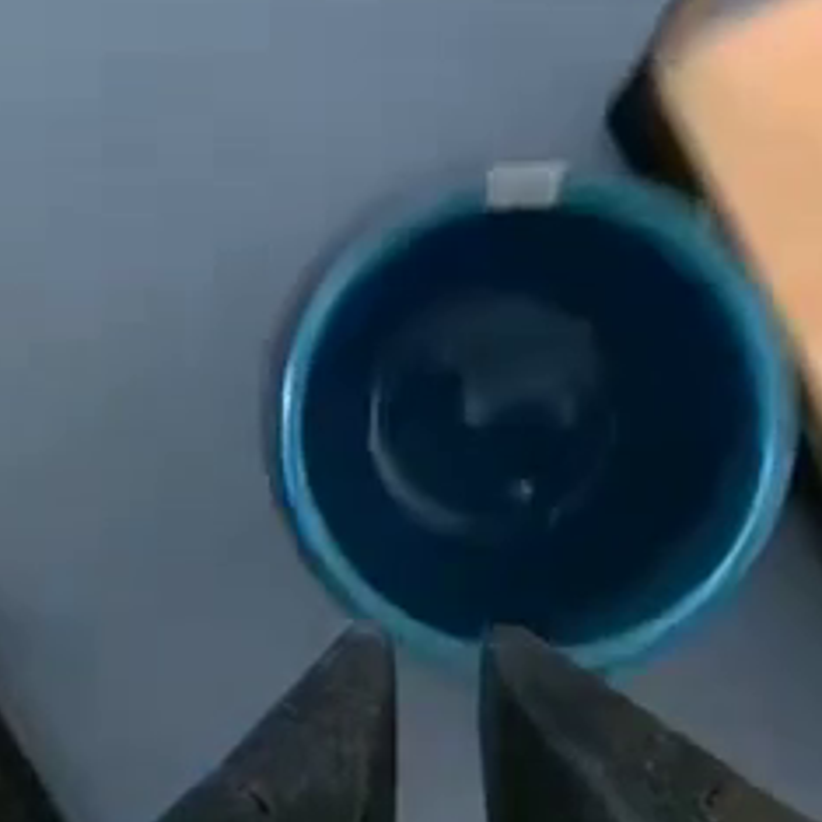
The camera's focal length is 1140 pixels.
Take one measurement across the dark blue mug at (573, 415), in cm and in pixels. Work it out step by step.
Actual span: about 9.1 cm
Opposite edges: (272, 401), (796, 426)
Span in pixels = sqrt((796 - 272)^2 + (426 - 401)^2) = 525 px
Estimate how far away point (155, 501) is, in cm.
30.3
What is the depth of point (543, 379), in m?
0.288
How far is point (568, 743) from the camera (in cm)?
7.9
